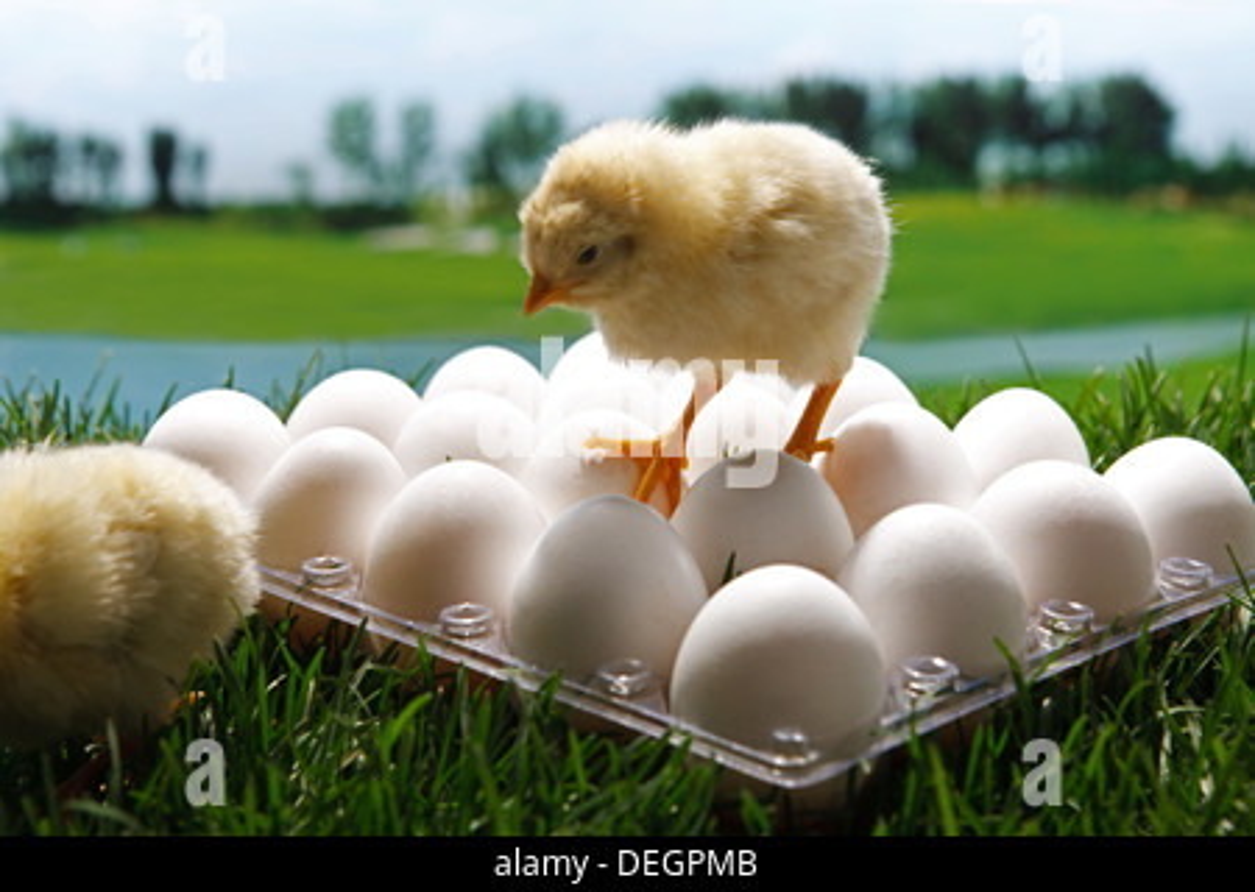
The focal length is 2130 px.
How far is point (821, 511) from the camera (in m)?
0.516
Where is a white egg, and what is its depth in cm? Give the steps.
Position in the image: (782, 664)
Opposite edges: (681, 650), (885, 678)
Apparent span = √((885 − 681)² + (678 − 650)²) = 206 px
True span ≈ 4.5 cm
Distance from the camera = focal length × true span / apparent span = 2130 × 4.5 / 206 = 46.5 cm
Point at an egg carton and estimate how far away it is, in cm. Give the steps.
Position in the image: (787, 748)
Opposite edges: (269, 589), (1248, 589)
Apparent span = 1248 − 269 = 979 px
True span ≈ 22.4 cm
Distance from the camera = focal length × true span / apparent span = 2130 × 22.4 / 979 = 48.7 cm
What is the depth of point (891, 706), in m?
0.478
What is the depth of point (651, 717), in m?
0.474
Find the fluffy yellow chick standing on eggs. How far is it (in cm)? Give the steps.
Position in the image: (715, 255)
Opposite edges: (522, 207), (879, 294)
Apparent span = √((879 − 522)² + (294 − 207)²) = 367 px
True span ≈ 8.8 cm
Distance from the camera = focal length × true span / apparent span = 2130 × 8.8 / 367 = 51.1 cm
